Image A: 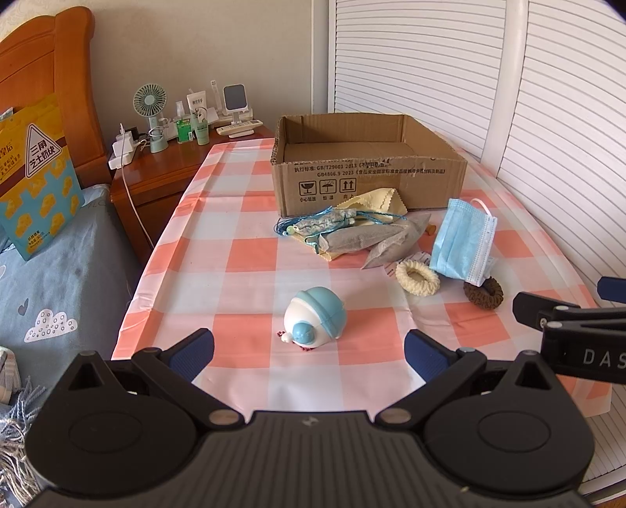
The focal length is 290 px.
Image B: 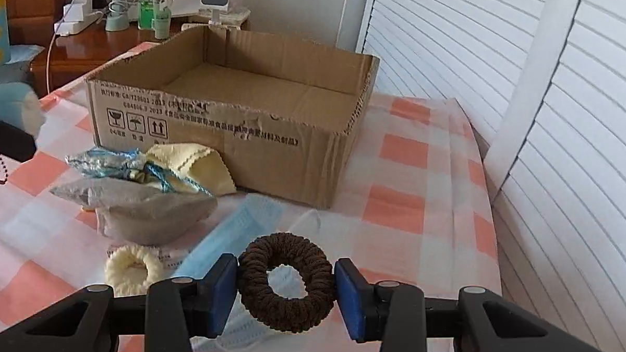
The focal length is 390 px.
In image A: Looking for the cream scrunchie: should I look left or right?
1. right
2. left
1
